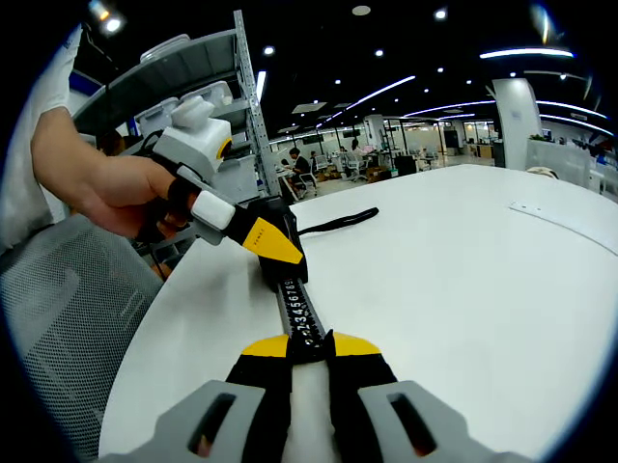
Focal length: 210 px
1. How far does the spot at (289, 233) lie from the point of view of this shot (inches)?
around 7.6 in
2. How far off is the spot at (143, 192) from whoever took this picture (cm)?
around 13.7 cm
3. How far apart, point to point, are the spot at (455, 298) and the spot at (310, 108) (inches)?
around 238.2 in
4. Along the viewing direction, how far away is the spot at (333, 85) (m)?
around 3.781 m
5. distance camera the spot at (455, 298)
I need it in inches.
around 4.8 in
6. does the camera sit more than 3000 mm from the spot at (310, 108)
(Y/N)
Y
